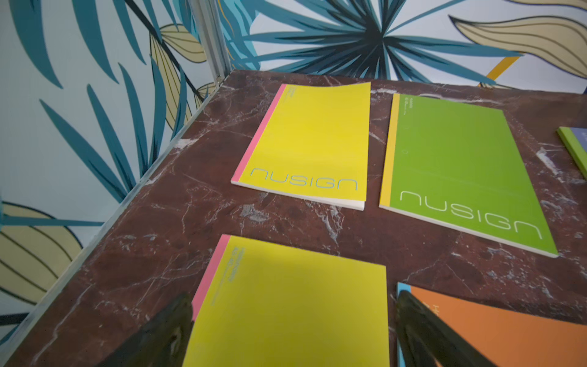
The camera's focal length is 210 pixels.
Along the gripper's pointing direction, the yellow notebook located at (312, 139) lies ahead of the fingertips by 20.3 cm.
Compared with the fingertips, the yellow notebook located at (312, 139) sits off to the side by 2.6 cm right.
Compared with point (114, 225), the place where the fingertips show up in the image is lower.
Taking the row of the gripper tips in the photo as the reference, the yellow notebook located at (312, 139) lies above it.
